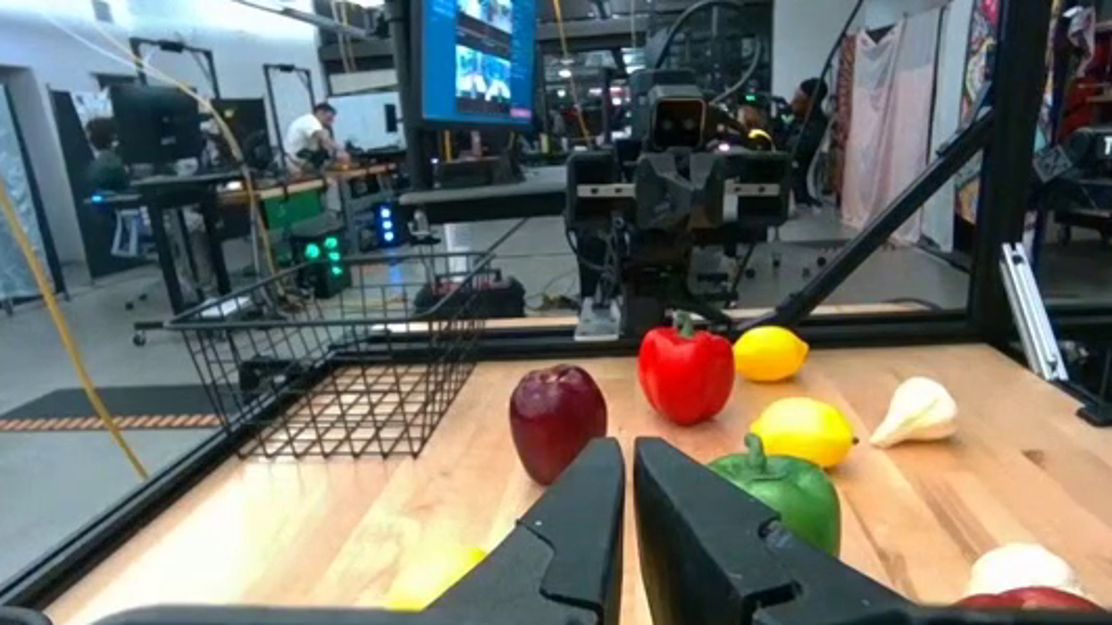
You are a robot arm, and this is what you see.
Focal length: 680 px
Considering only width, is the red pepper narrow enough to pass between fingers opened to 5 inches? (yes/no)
Yes
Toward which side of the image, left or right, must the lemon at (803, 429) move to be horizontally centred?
Left
